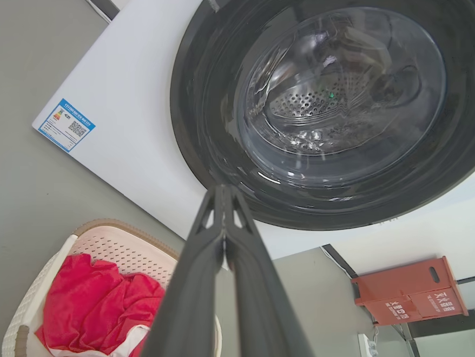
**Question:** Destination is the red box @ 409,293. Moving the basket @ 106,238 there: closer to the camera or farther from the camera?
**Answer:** Farther

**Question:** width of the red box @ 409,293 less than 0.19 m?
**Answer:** No

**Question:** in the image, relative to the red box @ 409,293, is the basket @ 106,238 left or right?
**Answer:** Left

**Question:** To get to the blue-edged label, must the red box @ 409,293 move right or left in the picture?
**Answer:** Left

